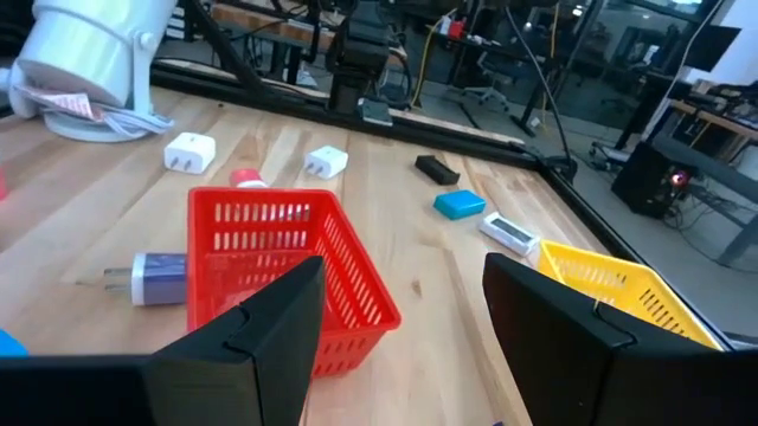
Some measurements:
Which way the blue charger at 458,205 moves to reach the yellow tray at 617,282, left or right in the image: right.
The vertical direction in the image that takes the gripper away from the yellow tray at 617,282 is up.
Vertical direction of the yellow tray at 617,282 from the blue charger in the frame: down
